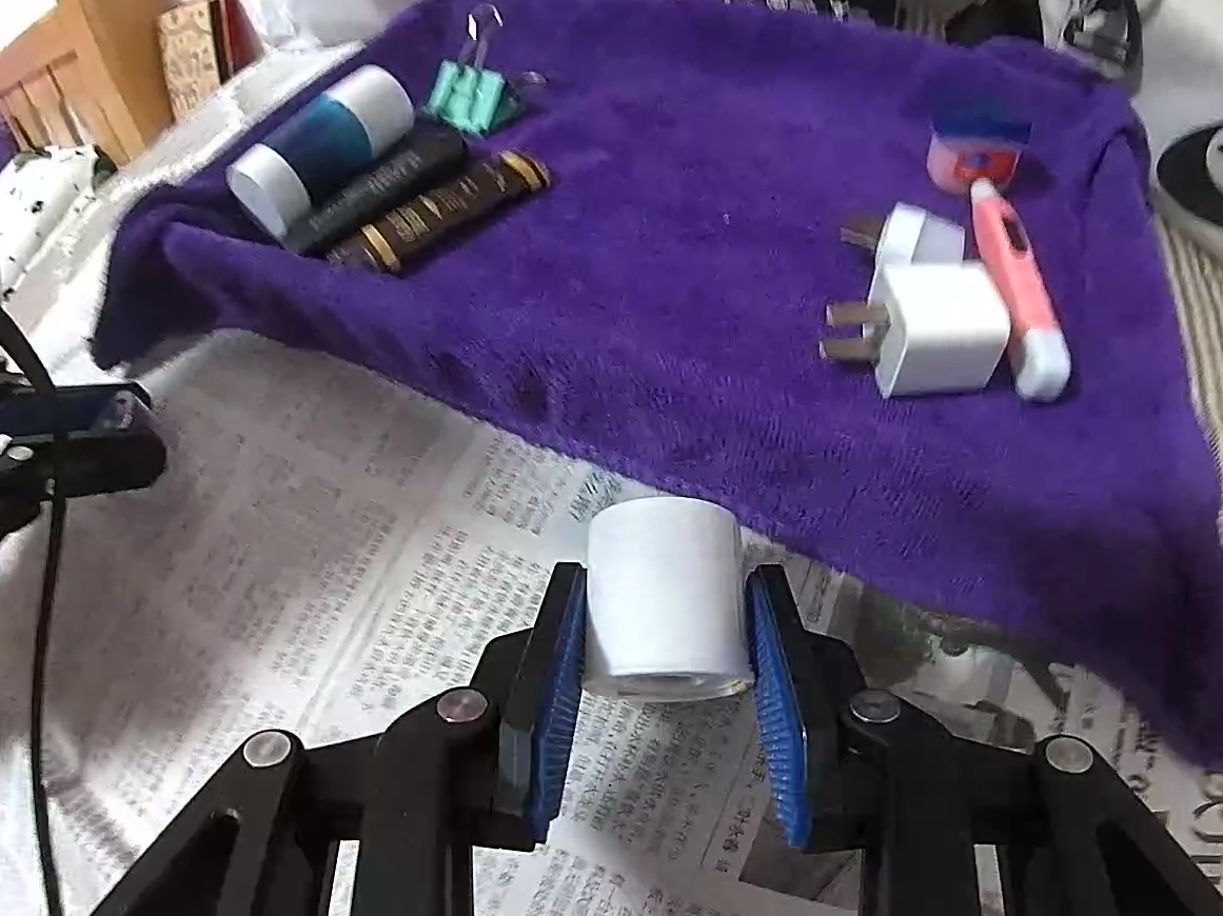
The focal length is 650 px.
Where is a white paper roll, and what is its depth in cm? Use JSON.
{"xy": [664, 559], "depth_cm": 10.5}
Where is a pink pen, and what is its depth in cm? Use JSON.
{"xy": [1038, 351], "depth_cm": 14.7}
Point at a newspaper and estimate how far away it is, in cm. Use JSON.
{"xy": [324, 559], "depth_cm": 14.3}
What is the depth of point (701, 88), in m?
0.252
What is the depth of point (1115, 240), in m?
0.166
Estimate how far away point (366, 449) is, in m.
0.162
